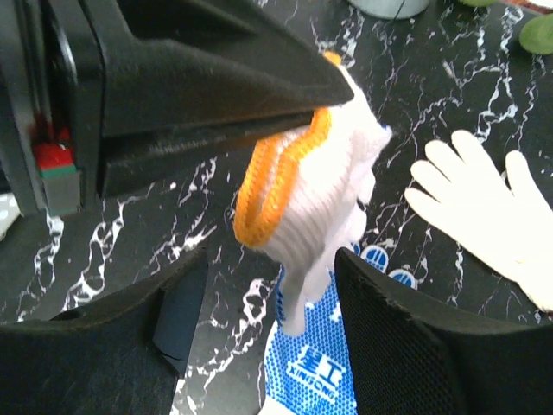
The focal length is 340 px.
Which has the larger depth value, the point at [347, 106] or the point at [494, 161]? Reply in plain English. Of the point at [347, 106] and the point at [494, 161], the more distant from the viewpoint is the point at [494, 161].
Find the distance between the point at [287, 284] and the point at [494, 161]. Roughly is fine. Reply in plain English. The segment joining the point at [287, 284] and the point at [494, 161] has a length of 388 mm.
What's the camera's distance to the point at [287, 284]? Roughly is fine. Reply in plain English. From the viewpoint of this photo, the point at [287, 284] is 120 mm away.
